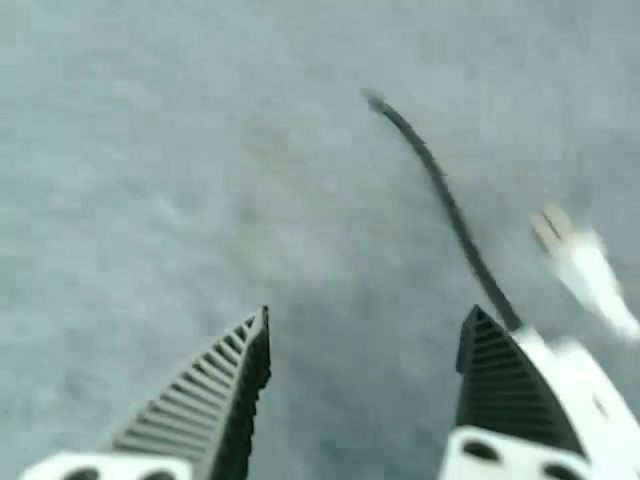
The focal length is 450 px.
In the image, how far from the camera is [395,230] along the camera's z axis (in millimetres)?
187

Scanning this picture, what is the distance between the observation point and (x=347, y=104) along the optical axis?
0.705 feet

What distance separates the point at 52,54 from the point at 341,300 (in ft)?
0.679

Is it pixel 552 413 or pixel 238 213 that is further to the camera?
pixel 238 213

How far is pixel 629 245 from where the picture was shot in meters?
0.176

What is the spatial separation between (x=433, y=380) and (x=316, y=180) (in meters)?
0.095

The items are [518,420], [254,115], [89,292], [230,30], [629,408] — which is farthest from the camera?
[230,30]

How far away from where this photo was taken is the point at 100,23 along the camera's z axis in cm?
25.0

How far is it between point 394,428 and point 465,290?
5.8cm

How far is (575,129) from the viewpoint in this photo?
0.199 meters

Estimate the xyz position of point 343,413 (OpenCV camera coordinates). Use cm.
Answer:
(0.9, 6.0, 15.9)

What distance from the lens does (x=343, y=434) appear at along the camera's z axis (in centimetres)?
15.6

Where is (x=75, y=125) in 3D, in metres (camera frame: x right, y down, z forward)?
(-0.119, -0.057, 0.222)

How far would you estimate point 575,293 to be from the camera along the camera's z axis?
0.557 ft

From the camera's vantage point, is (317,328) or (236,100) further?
(236,100)

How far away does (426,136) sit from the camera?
0.204 meters

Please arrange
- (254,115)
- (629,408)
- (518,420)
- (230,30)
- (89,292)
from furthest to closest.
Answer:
(230,30) > (254,115) > (89,292) > (629,408) > (518,420)

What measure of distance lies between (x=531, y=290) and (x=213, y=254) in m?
0.126

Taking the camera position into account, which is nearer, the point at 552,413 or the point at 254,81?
the point at 552,413

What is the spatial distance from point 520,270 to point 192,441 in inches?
5.53

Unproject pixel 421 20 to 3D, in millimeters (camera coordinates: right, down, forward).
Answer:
(53, -112, 231)

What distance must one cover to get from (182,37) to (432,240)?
0.556ft

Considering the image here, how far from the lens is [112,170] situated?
21.0 cm
